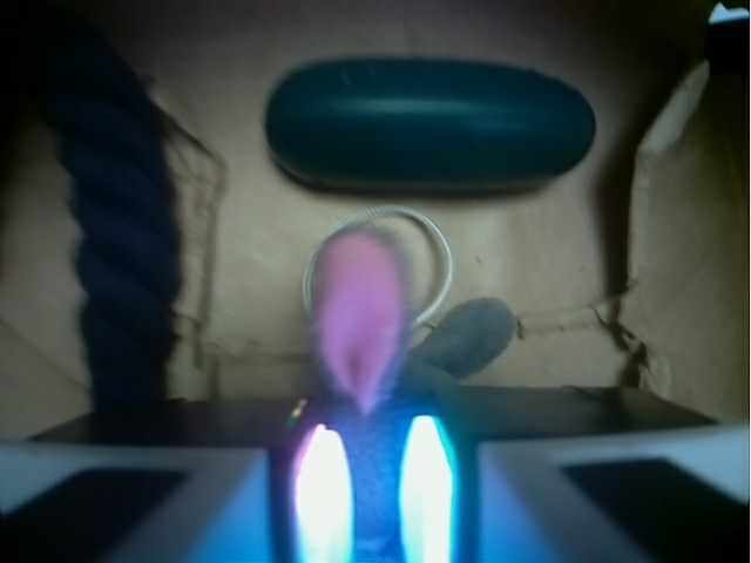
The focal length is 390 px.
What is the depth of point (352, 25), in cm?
8.6
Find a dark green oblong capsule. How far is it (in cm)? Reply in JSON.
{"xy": [428, 123], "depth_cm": 7.3}
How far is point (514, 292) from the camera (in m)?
0.096
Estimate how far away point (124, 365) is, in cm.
6.8
